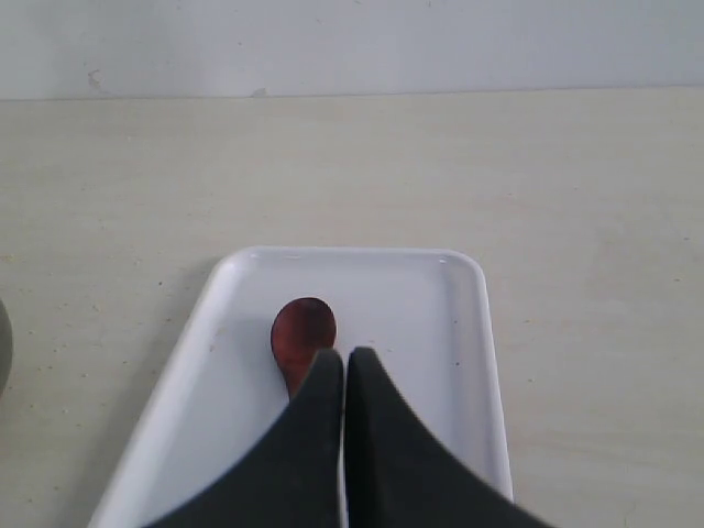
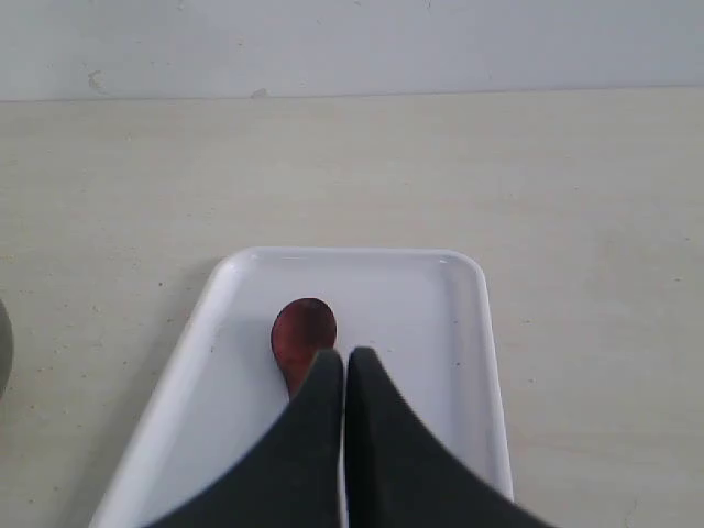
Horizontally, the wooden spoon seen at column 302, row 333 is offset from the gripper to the left.
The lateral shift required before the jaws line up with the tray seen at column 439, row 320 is 6.3 centimeters to the right.
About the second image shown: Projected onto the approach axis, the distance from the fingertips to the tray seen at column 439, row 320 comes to 22.0 centimeters.
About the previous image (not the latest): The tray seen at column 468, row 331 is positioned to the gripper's right.
